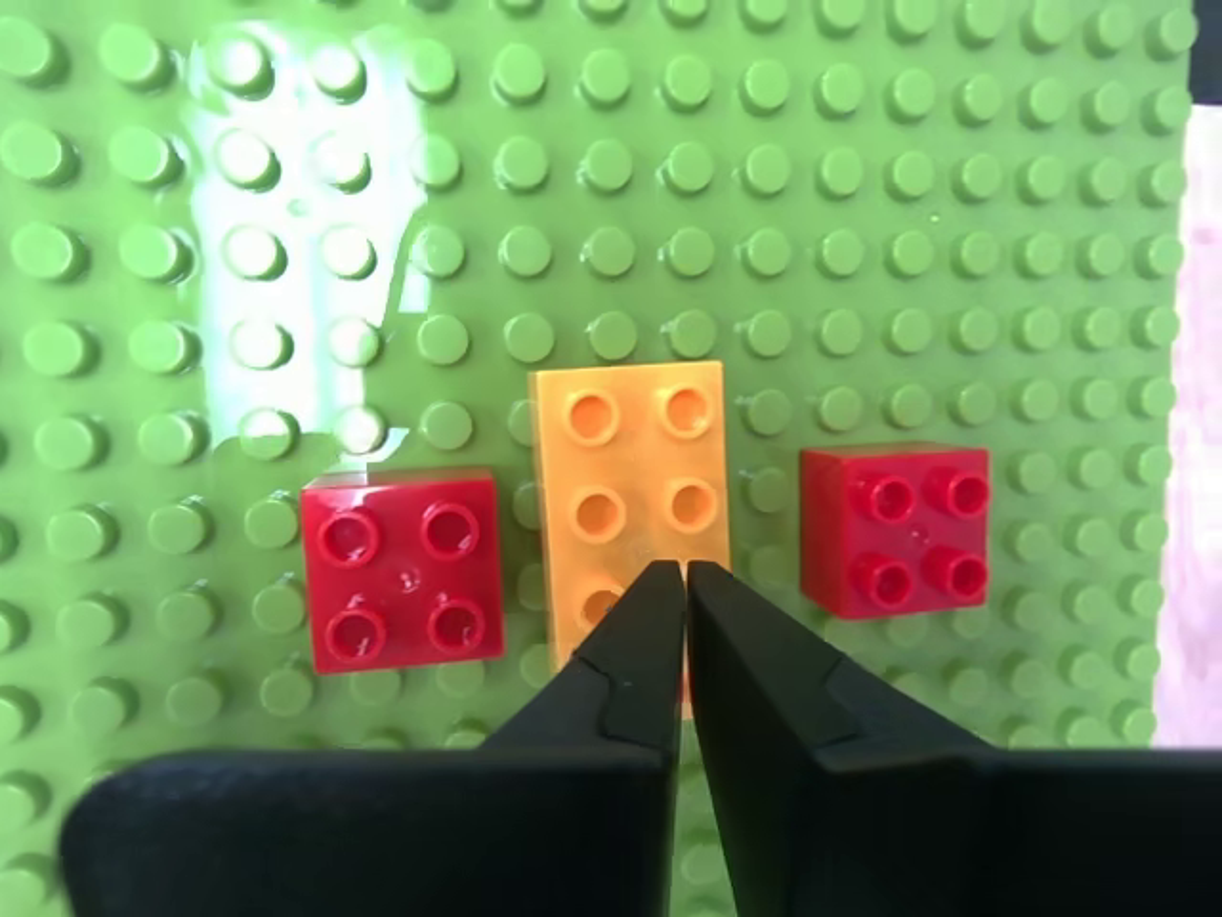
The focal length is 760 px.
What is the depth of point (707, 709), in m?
0.089
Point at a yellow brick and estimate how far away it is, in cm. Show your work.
Position in the image: (629, 501)
Edge pixels: (543, 520), (725, 506)
Apparent size = √((725 − 543)² + (520 − 506)²) = 183 px
Physical size ≈ 3.0 cm
Depth = focal length × physical size / apparent size = 760 × 3.0 / 183 = 12.5 cm
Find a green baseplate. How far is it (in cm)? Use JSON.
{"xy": [917, 230], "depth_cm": 16.1}
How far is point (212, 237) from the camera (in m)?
0.134
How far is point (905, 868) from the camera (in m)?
0.045
